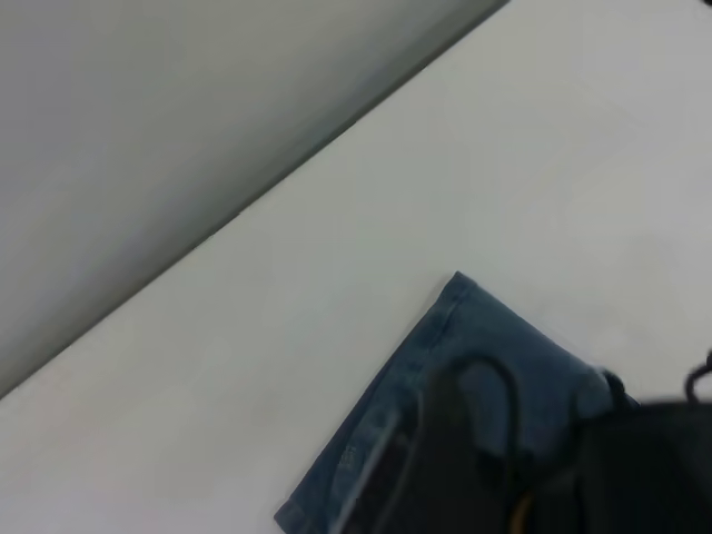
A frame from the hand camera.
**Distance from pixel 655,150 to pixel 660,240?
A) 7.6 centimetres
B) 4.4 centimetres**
A

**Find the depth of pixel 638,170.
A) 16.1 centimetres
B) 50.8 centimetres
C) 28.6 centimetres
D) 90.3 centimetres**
B

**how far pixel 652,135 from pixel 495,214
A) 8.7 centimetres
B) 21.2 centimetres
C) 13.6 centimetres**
C

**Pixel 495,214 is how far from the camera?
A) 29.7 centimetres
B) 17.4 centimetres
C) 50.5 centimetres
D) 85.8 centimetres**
C

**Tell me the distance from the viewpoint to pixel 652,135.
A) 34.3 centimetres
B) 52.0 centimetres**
B

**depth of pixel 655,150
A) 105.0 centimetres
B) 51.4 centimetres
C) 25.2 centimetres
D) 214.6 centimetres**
B

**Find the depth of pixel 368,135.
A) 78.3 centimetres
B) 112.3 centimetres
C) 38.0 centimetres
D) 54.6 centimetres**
D

